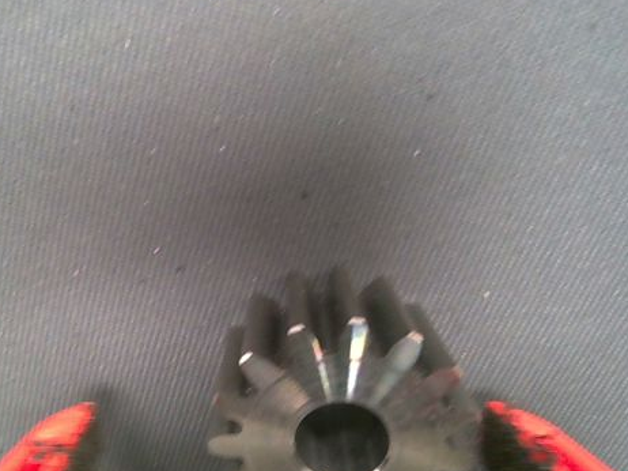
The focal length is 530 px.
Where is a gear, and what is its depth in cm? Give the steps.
Position in the image: (343, 409)
Edges: (216, 389), (475, 428)
Size in pixels = √((475 − 216)² + (428 − 389)²) = 262 px
Real size ≈ 3.9 cm
Distance = focal length × real size ÷ size in pixels = 530 × 3.9 ÷ 262 = 7.9 cm
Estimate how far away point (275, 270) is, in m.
0.097
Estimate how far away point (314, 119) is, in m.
0.088
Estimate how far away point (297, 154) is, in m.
0.090
